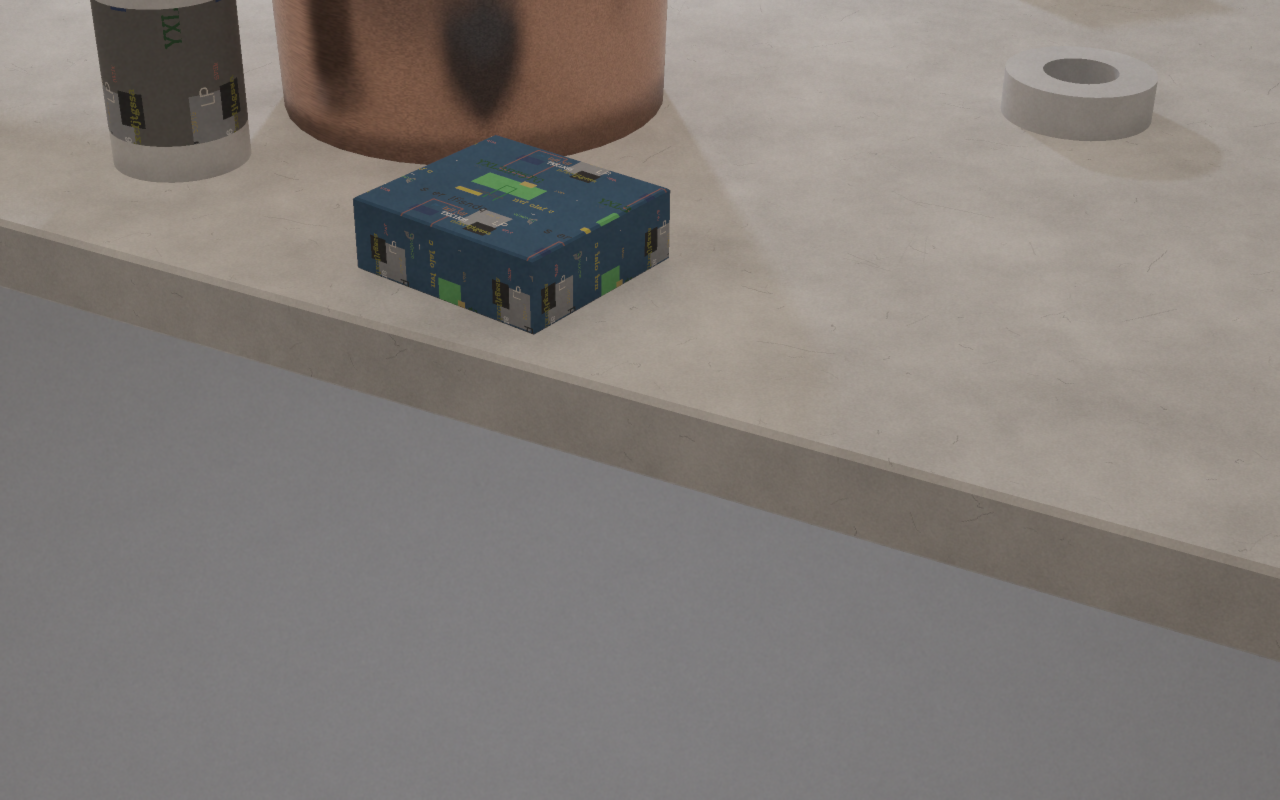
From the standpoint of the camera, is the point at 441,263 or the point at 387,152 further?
the point at 387,152

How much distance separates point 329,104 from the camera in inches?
29.22

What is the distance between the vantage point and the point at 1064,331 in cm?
61.7

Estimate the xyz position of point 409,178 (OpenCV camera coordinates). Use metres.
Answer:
(-0.082, -0.079, 0.654)

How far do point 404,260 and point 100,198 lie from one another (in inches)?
5.74

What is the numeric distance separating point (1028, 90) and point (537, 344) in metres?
0.28

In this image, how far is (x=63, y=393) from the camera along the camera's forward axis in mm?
2202

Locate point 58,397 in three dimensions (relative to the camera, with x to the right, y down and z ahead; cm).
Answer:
(-69.3, -0.3, 219.4)

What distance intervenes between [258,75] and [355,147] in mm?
106

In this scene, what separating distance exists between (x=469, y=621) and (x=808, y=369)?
1267 mm

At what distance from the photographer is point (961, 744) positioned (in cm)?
166.6

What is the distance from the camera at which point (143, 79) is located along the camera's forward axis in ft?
2.29

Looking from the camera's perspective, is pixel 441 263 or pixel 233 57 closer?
pixel 441 263

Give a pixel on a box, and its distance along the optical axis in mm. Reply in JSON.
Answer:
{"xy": [512, 231], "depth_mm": 616}

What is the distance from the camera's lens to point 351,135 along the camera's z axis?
0.74m

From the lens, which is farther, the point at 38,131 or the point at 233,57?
the point at 38,131

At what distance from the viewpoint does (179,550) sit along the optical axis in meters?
1.92

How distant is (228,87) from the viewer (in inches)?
28.11
